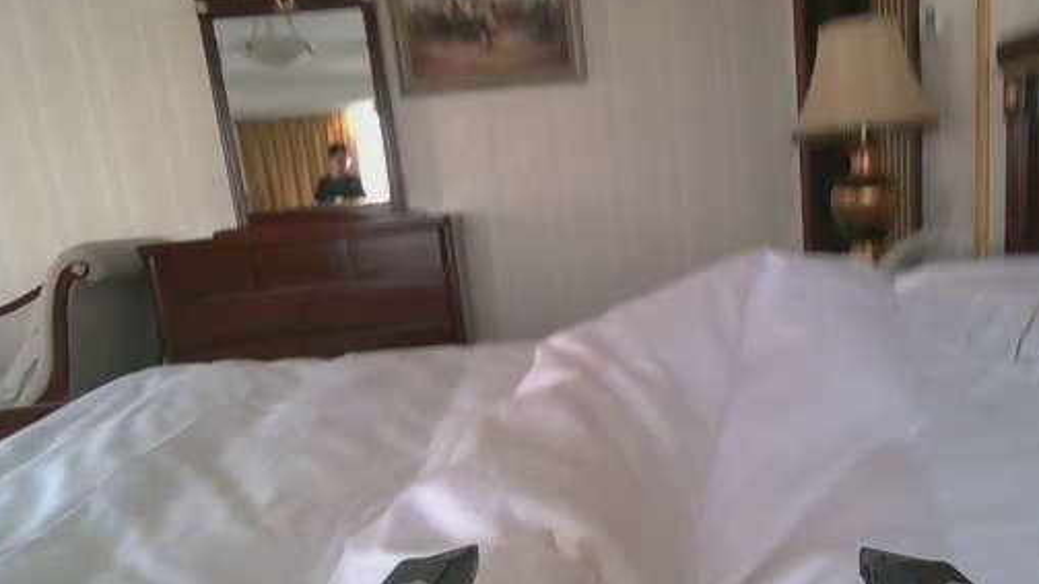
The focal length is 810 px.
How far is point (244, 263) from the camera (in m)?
3.076
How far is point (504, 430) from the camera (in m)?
0.396
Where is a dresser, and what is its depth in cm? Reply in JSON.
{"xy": [318, 287], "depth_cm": 312.7}
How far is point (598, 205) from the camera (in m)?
3.673
